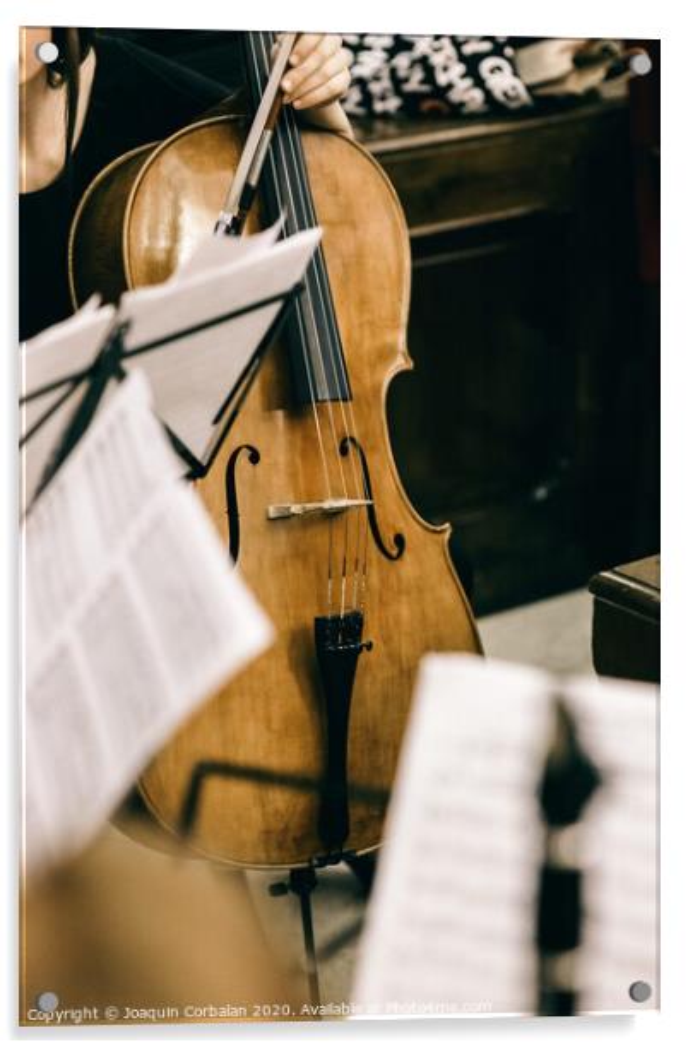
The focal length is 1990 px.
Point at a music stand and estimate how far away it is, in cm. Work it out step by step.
Pixel: (115, 372)
Edges: (19, 440), (300, 290)
Span in pixels = sqrt((300 - 19)**2 + (440 - 290)**2) = 319 px
Actual span ~ 24.6 cm
Depth = focal length * actual span / span in pixels = 1990 * 24.6 / 319 = 153.5 cm
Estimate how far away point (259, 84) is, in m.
1.80
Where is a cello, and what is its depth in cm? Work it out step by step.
Pixel: (296, 491)
Edges: (255, 33), (331, 854)
Span in pixels = sqrt((331 - 255)**2 + (854 - 33)**2) = 825 px
Actual span ~ 74.4 cm
Depth = focal length * actual span / span in pixels = 1990 * 74.4 / 825 = 179.5 cm
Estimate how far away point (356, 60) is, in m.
1.91
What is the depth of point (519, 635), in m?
2.00
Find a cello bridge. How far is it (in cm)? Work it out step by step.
Pixel: (315, 507)
Edges: (267, 512), (372, 502)
Span in pixels = sqrt((372 - 267)**2 + (512 - 502)**2) = 105 px
Actual span ~ 9.4 cm
Depth = focal length * actual span / span in pixels = 1990 * 9.4 / 105 = 178.2 cm
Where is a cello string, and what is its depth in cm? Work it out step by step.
Pixel: (307, 301)
Edges: (266, 35), (343, 615)
Span in pixels = sqrt((343 - 266)**2 + (615 - 35)**2) = 585 px
Actual span ~ 52.8 cm
Depth = focal length * actual span / span in pixels = 1990 * 52.8 / 585 = 179.6 cm
